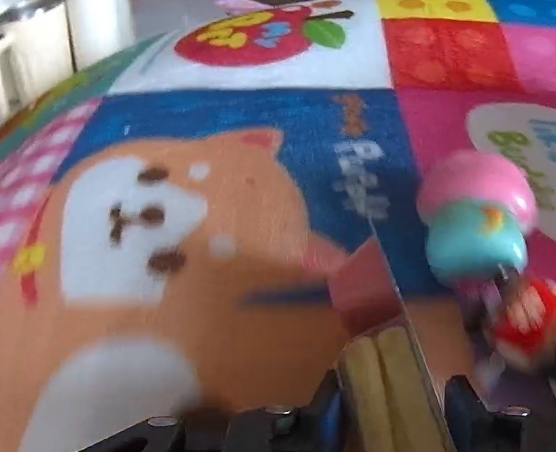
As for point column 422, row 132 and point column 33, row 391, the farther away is point column 422, row 132.
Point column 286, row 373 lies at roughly 0.174m from the camera.
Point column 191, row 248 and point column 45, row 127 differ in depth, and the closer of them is point column 191, row 248.
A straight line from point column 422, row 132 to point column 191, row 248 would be 0.153m long.
